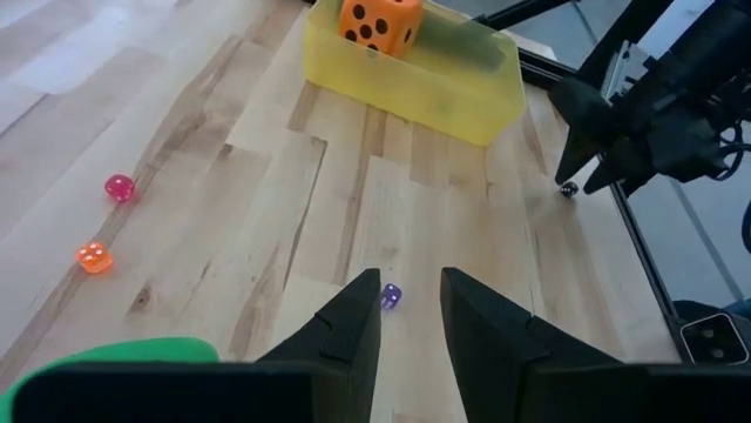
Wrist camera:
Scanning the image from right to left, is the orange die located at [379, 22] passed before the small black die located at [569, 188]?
no
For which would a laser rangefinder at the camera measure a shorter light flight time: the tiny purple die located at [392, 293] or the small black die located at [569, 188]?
the tiny purple die
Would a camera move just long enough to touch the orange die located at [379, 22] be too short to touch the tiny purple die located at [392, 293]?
no
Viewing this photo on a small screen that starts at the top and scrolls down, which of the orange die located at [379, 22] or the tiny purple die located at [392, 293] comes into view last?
the tiny purple die
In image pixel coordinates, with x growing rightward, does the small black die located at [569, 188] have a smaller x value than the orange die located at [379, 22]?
no
